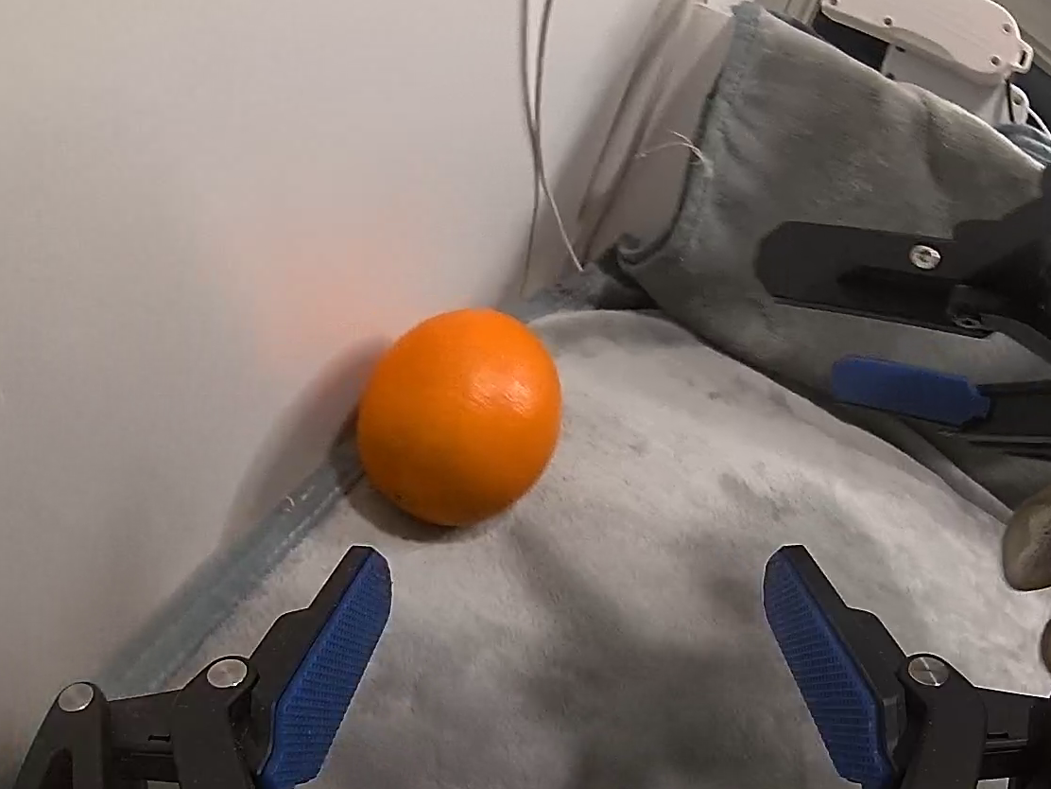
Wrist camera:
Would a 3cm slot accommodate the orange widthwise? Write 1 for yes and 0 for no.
0
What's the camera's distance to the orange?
Estimated at 16.1cm.
